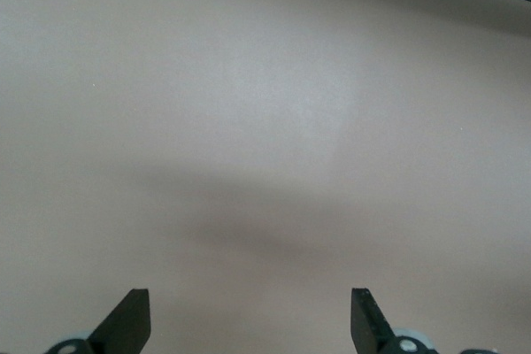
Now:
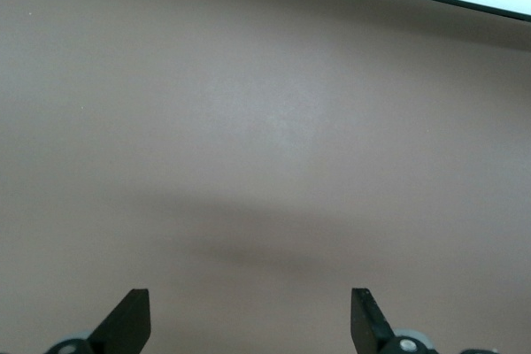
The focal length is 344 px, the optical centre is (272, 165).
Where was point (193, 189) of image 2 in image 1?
[209, 178]
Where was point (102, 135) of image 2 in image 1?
[114, 116]
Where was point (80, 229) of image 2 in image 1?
[89, 214]
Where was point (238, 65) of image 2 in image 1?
[264, 47]
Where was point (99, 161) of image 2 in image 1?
[110, 143]
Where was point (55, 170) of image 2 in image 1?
[63, 150]
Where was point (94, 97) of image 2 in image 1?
[107, 74]
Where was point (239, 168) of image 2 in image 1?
[259, 158]
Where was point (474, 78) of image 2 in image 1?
[516, 74]
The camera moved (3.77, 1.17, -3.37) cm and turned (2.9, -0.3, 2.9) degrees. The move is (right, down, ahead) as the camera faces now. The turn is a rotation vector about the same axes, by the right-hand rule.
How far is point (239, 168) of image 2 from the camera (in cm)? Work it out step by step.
In image 1: (259, 158)
Lens distortion: small
With the camera's turn undone = (259, 158) rotated by (-2.9, 0.3, -2.9) degrees = (261, 176)
Shift in x = 261 - 239 = 22 px
Pixels from centre = 261 - 272 = -11 px
Depth = (focal length · move right - pixels from centre · move ahead) / shift = (344 · 3.77 - (-11) · (-3.37)) / 22 = (1296.88 - 37.07) / 22 = 1259.81 / 22 = 57.3 cm
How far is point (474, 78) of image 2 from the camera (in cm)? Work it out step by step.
In image 1: (516, 74)
Lens distortion: small
With the camera's turn undone = (516, 74) rotated by (-2.9, 0.3, -2.9) degrees = (511, 80)
Shift in x = 511 - 474 = 37 px
Pixels from centre = 511 - 272 = 239 px
Depth = (focal length · move right - pixels from centre · move ahead) / shift = (344 · 3.77 - 239 · (-3.37)) / 37 = (1296.88 - (-805.43)) / 37 = 2102.31 / 37 = 56.8 cm
